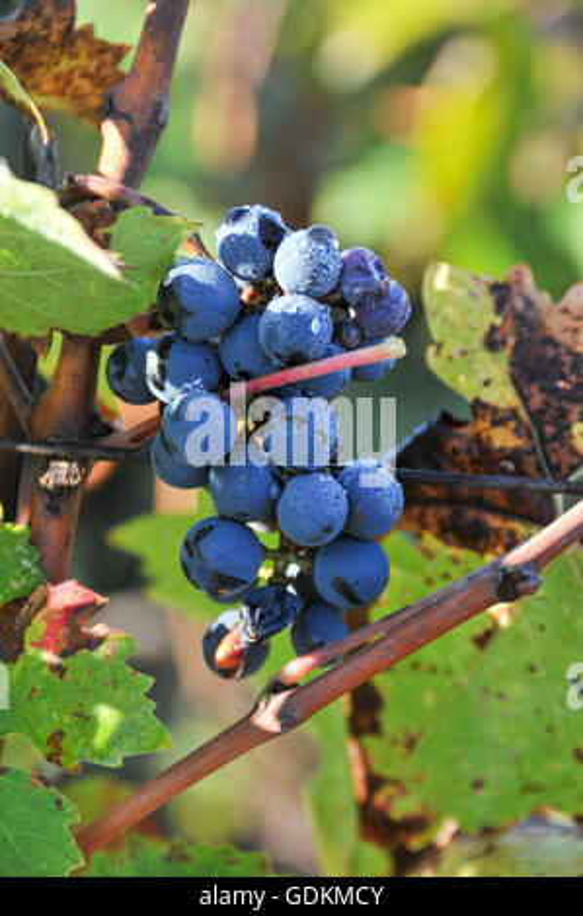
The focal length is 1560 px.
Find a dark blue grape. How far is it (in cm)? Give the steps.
Location: (197, 299)
Endpoints: (174, 266), (223, 332)
Size in pixels = sqrt((223 - 174)**2 + (332 - 266)**2) = 82 px
True size ~ 1.4 cm
Depth = focal length * true size / size in pixels = 1560 * 1.4 / 82 = 26.6 cm
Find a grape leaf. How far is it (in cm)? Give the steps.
Location: (178, 860)
Endpoints: (92, 860), (268, 862)
Size in pixels = sqrt((268 - 92)**2 + (862 - 860)**2) = 176 px
True size ~ 3.8 cm
Depth = focal length * true size / size in pixels = 1560 * 3.8 / 176 = 33.7 cm
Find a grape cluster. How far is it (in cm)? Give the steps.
Location: (283, 451)
Endpoints: (256, 205), (260, 665)
Size in pixels = sqrt((260 - 256)**2 + (665 - 205)**2) = 460 px
True size ~ 7.9 cm
Depth = focal length * true size / size in pixels = 1560 * 7.9 / 460 = 26.8 cm
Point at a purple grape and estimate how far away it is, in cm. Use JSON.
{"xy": [361, 275], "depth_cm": 26.6}
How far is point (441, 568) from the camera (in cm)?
33.3
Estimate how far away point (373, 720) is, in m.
0.347
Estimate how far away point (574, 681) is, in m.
0.327
